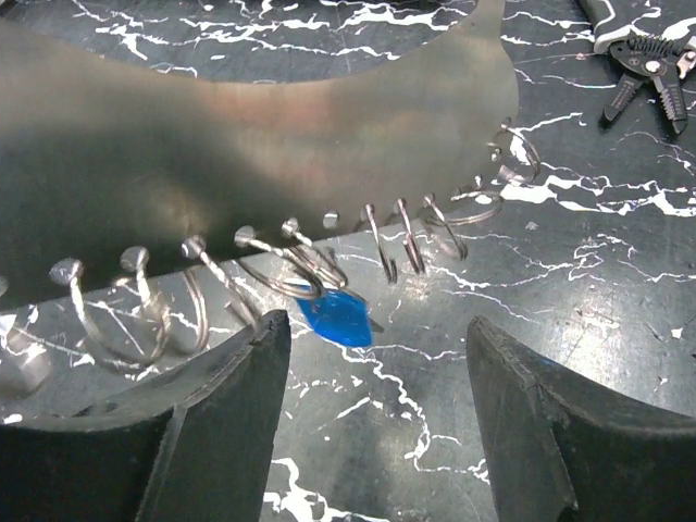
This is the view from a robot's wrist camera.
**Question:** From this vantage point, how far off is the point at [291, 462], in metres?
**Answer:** 0.219 m

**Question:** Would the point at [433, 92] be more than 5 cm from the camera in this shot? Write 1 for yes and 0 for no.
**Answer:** 1

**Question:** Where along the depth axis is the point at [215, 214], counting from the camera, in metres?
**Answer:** 0.095 m

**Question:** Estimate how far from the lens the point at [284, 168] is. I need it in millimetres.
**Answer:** 100 mm

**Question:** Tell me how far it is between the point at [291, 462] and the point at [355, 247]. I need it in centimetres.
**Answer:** 11.4 cm

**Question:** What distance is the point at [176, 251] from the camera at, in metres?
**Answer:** 0.094 m

